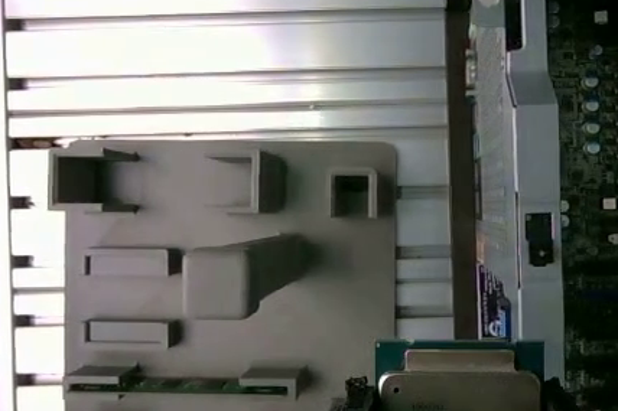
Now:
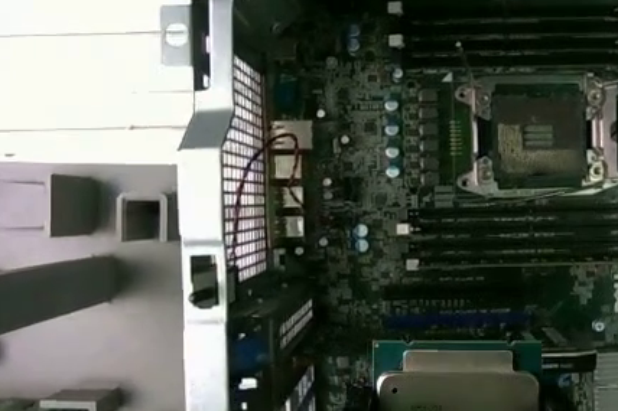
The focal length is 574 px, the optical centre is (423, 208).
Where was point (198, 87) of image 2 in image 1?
[510, 47]
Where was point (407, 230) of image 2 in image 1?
[615, 204]
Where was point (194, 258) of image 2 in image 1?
[529, 216]
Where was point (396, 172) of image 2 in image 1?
[597, 148]
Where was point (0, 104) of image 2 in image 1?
[183, 82]
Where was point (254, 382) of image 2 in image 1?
hidden
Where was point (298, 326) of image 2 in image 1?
hidden
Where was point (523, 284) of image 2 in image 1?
out of view
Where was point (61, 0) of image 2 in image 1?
out of view
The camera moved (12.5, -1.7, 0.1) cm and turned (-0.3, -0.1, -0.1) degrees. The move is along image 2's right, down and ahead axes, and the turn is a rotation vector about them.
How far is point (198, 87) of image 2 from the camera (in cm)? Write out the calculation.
Match in image 1: (510, 47)
Lens distortion: small
Corrected for the turn = (510, 47) rotated by (0.3, 0.1, 0.1) degrees = (511, 44)
Parallax in x = 511 - 198 = 313 px
Pixels from centre = 511 - 423 = 88 px
Depth = (focal length * move right - pixels from centre * move ahead) / parallax = (574 * 12.5 - 88 * 0.1) / 313 = (7175 - 8.8) / 313 = 7166.2 / 313 = 22.9 cm
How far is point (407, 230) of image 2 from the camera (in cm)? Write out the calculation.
Match in image 1: (615, 204)
Lens distortion: small
Corrected for the turn = (615, 204) rotated by (0.3, 0.1, 0.1) degrees = (616, 201)
Parallax in x = 616 - 407 = 209 px
Pixels from centre = 616 - 423 = 193 px
Depth = (focal length * move right - pixels from centre * move ahead) / parallax = (574 * 12.5 - 193 * 0.1) / 209 = (7175 - 19.3) / 209 = 7155.7 / 209 = 34.2 cm
